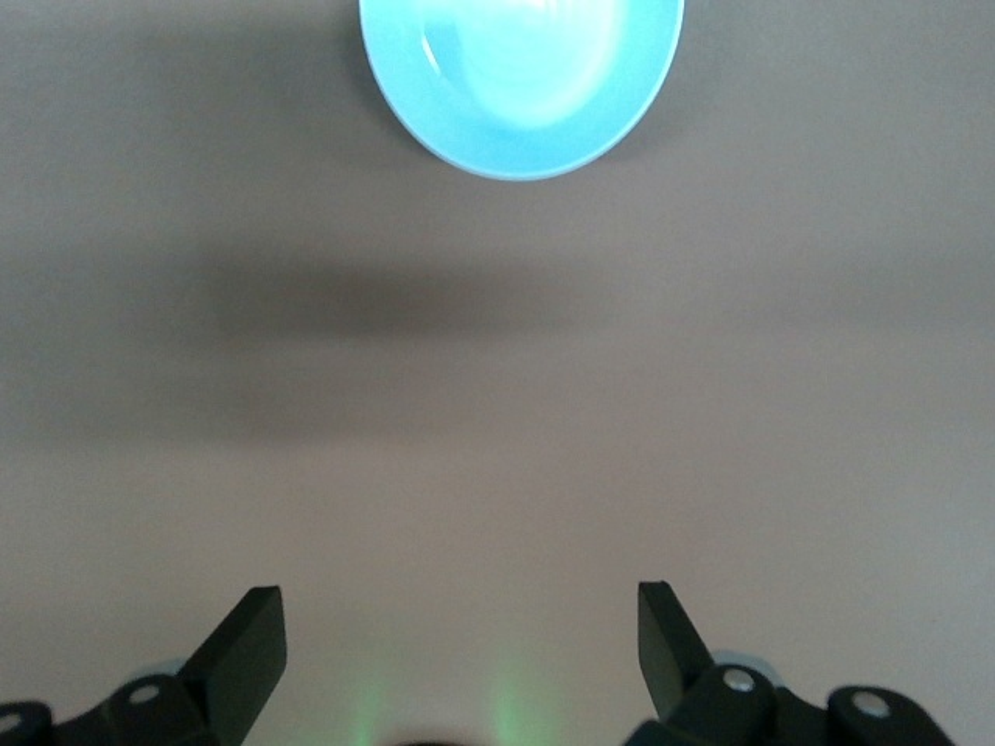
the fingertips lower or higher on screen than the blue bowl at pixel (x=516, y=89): lower
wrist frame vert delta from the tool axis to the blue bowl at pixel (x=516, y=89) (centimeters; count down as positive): -17
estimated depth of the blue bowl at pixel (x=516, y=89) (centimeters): 27
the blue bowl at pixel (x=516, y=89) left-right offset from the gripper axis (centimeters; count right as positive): 2
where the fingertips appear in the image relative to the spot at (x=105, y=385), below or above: below
